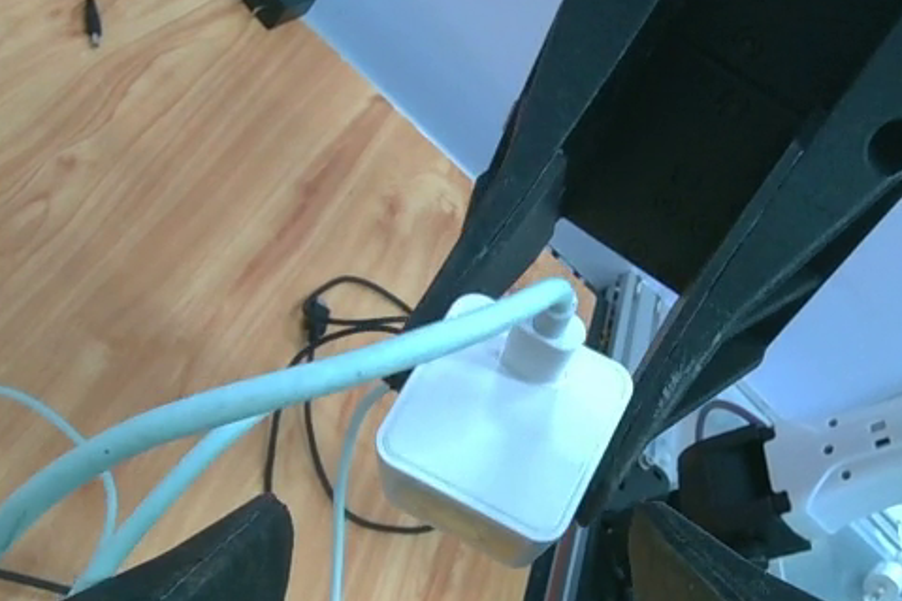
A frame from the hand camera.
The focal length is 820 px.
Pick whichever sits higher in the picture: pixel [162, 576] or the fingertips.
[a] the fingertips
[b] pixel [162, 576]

[a] the fingertips

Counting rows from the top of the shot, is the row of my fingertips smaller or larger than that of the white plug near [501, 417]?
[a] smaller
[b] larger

[b] larger

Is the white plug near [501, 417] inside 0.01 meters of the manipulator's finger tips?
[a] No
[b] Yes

[a] No

